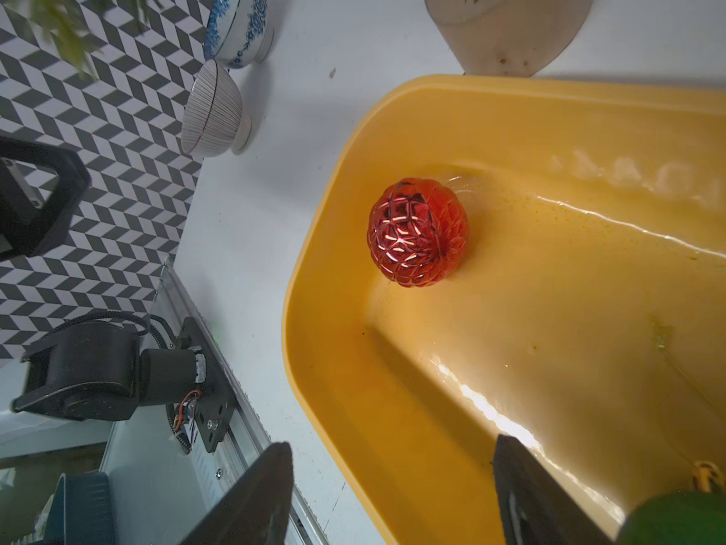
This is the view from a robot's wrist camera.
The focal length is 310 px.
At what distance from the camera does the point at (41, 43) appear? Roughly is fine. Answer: Somewhere near 42 cm.
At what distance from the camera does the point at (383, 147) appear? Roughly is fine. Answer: Somewhere near 17 cm.
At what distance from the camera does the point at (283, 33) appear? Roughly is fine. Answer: Somewhere near 41 cm.
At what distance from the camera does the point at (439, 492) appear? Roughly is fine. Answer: Somewhere near 14 cm.
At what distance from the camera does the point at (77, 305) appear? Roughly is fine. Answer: Somewhere near 55 cm.
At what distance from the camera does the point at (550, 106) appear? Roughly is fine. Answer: Somewhere near 11 cm.
